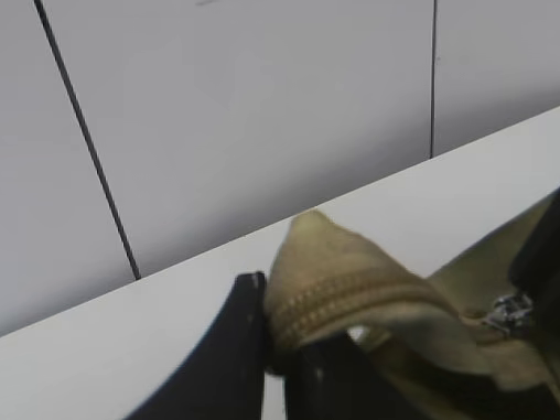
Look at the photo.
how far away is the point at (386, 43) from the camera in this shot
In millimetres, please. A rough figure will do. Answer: 568
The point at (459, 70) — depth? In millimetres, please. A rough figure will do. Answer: 641
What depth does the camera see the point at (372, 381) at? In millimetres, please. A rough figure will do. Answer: 80
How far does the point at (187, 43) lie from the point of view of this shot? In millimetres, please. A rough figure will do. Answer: 457
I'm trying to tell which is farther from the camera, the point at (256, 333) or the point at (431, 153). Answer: point at (431, 153)
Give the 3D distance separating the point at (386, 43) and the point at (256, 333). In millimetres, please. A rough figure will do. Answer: 528
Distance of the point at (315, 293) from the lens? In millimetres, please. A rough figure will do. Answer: 96
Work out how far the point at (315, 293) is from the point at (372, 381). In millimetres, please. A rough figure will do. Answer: 20
